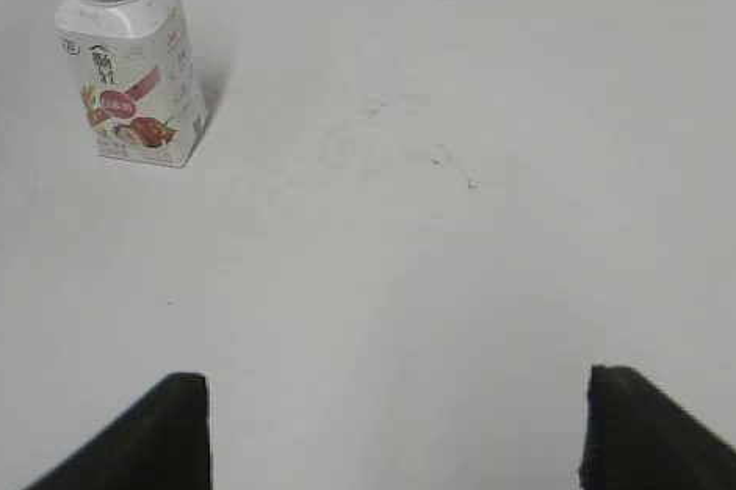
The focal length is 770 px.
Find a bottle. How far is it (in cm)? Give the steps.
Location: (133, 66)
Endpoints: (69, 66), (188, 40)
Span in the image = √((188 − 69)² + (66 − 40)²) = 122 px
Actual span ≈ 6.4 cm
Distance from the camera = focal length × actual span ÷ span in the image = 770 × 6.4 ÷ 122 = 40.4 cm
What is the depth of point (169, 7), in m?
0.411
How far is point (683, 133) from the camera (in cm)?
50.1
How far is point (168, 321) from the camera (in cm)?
40.0
